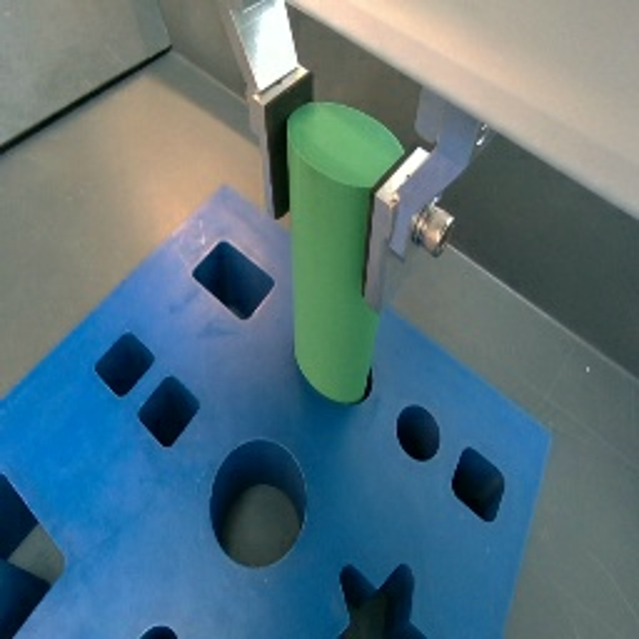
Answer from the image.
Query: I'd like the distance from the camera to point 98,108. Report lengths in cm. Answer in JSON.
Result: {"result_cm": 37.2}
Query: What's the straight distance from point 96,168 over to point 408,507 in cm? Answer in JSON.
Result: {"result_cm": 32.3}
Query: How far from the camera would you say point 96,168 is in cm? Answer in JSON.
Result: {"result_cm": 33.5}
Query: How much distance separates the camera from point 530,385 in cm? Answer in JSON.
Result: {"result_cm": 27.4}
